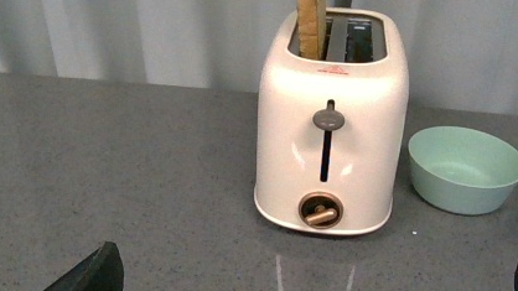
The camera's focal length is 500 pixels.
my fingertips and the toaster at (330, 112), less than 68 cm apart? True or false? true
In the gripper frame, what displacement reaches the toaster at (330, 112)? right 3.6 cm, down 8.5 cm, forward 26.1 cm
